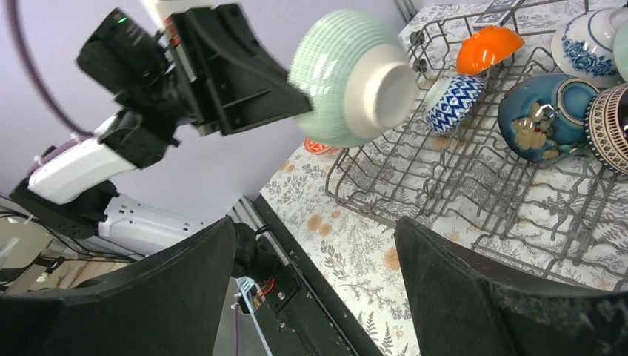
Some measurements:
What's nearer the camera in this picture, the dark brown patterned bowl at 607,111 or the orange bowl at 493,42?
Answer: the dark brown patterned bowl
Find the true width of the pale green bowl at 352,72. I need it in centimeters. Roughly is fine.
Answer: 8 centimeters
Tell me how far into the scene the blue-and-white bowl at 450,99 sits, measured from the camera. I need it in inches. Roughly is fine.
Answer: 20 inches
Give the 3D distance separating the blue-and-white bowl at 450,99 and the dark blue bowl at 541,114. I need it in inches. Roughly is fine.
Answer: 6 inches
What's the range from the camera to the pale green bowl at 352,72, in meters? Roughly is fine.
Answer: 0.22 meters
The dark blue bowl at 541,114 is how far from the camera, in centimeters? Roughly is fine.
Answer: 39 centimeters
